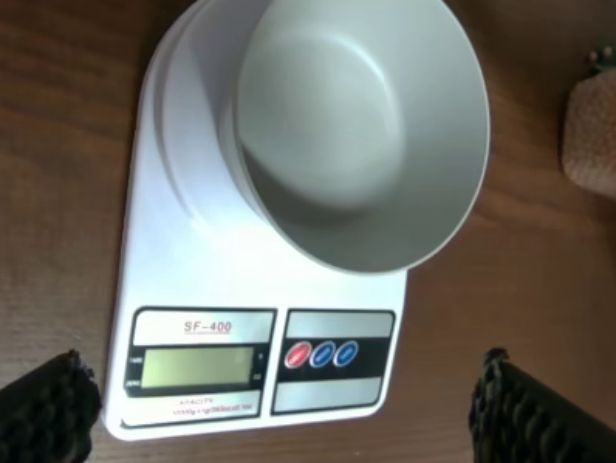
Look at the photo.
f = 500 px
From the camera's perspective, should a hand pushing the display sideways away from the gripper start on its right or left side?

right

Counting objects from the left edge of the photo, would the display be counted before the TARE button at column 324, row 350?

yes

